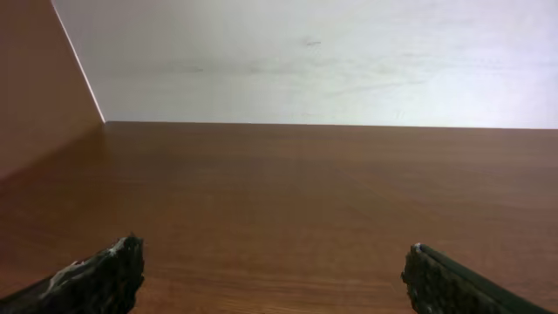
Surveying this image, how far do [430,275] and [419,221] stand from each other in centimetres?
30.1

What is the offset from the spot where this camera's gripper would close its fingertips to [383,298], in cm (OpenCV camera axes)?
(9.9, 10.0, 17.1)

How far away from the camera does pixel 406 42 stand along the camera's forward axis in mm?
518

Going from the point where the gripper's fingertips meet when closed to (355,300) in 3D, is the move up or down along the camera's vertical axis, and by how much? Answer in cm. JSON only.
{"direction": "down", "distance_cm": 10.1}

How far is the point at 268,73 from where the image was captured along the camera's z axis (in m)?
0.589

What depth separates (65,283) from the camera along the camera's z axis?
0.063 metres

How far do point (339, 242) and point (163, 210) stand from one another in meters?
0.244

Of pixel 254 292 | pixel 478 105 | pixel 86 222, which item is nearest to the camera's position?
pixel 254 292

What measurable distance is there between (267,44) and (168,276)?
1.465 feet

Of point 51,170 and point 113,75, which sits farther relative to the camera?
point 113,75

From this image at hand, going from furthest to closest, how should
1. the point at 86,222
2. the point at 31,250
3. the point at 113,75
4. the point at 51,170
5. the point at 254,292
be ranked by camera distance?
the point at 113,75, the point at 51,170, the point at 86,222, the point at 31,250, the point at 254,292

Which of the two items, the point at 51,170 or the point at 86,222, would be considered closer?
the point at 86,222

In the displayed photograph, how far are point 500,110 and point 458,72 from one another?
0.119 metres

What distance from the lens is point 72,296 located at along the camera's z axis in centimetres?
6.3

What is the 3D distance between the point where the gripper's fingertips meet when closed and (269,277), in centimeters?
21.8

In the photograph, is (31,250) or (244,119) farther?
(244,119)

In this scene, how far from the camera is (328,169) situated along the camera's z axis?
0.470 m

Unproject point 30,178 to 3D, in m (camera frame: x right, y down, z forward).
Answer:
(-0.437, 0.037, 0.492)

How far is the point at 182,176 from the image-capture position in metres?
0.473

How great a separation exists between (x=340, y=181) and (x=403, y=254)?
0.491ft

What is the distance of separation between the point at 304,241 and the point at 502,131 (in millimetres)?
492

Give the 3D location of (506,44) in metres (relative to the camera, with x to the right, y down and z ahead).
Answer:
(0.399, -0.200, 0.493)

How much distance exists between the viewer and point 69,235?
1.189 ft

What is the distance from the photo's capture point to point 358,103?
0.588 meters

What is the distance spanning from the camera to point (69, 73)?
24.27 inches

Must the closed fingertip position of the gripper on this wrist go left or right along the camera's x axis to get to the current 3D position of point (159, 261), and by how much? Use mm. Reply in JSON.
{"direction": "left", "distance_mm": 134}

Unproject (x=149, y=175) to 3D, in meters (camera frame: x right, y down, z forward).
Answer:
(-0.221, 0.031, 0.479)
